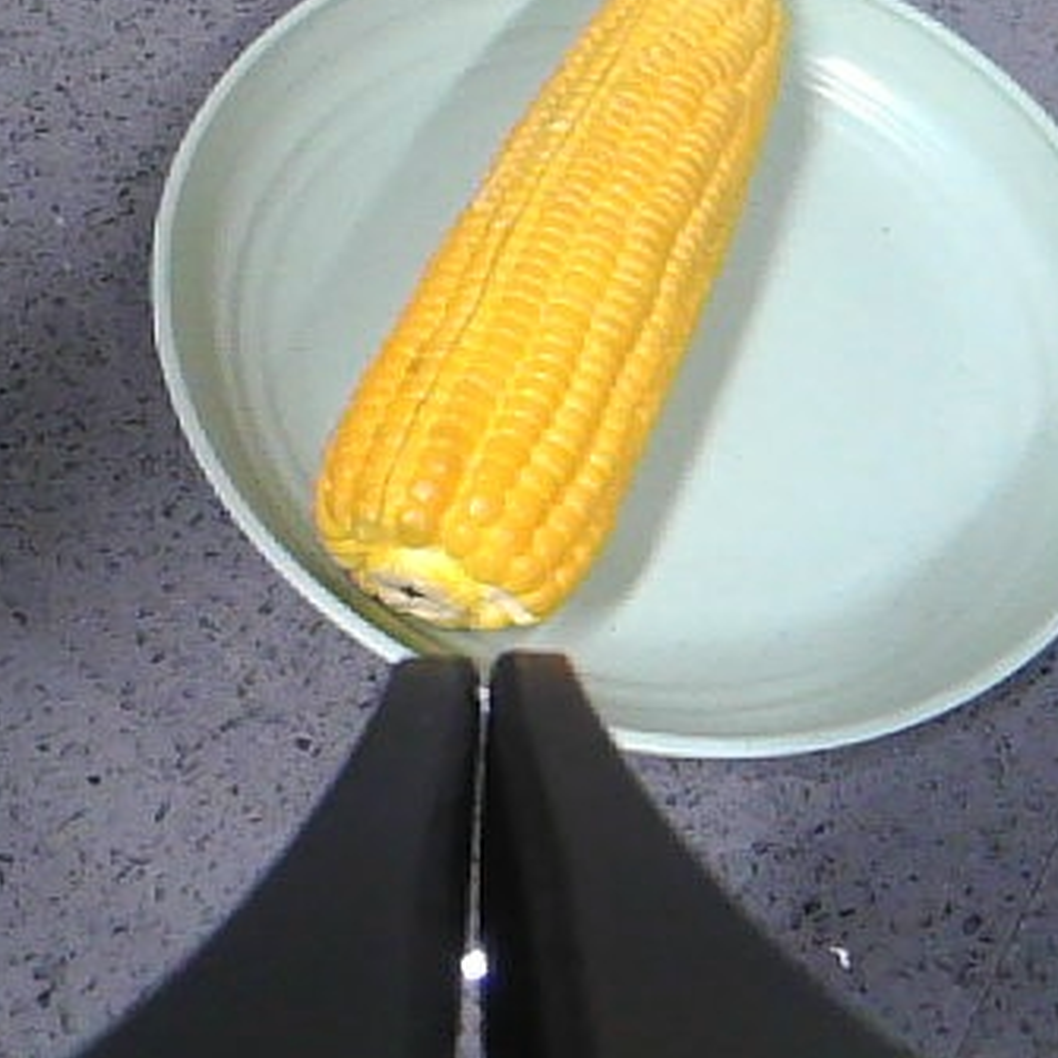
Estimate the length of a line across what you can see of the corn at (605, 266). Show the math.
True span ≈ 4.6 cm
Opposite edges: (472, 200), (695, 312)
Apparent span = √((695 − 472)² + (312 − 200)²) = 250 px
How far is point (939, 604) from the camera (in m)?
0.285
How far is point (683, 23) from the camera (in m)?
0.311
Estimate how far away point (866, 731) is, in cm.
26.0
